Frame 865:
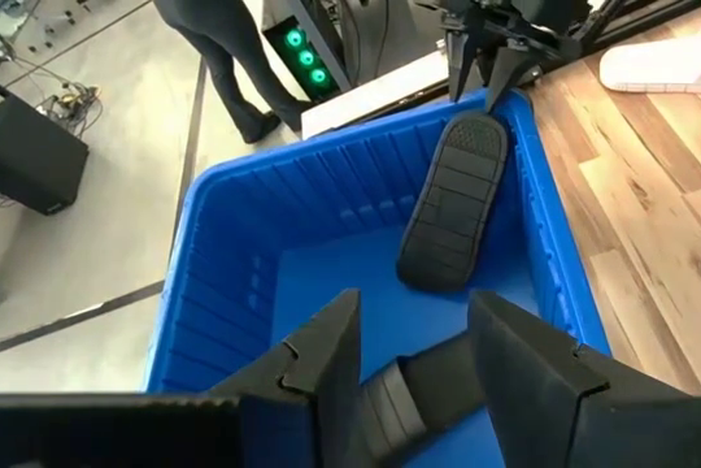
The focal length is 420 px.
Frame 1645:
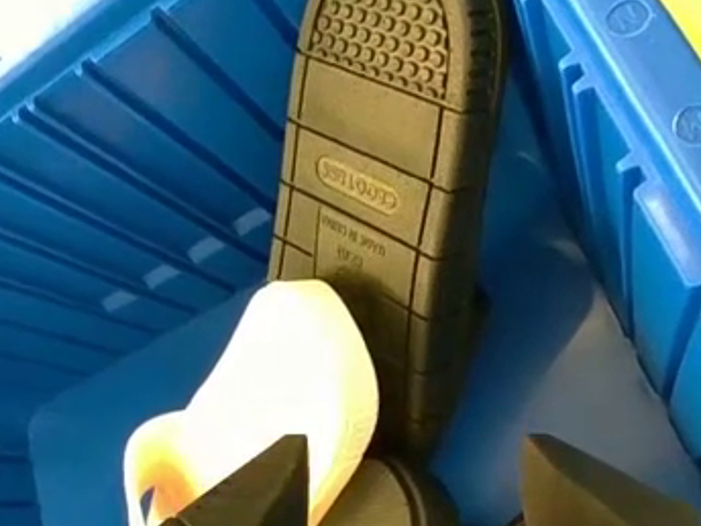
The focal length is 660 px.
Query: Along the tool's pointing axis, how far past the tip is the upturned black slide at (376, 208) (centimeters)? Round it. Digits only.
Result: 14
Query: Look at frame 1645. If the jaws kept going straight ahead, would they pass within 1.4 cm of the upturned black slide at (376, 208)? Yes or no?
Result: No.
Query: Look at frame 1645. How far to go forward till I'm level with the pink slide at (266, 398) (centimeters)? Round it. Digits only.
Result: 15
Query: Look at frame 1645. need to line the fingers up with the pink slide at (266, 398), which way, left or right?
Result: left
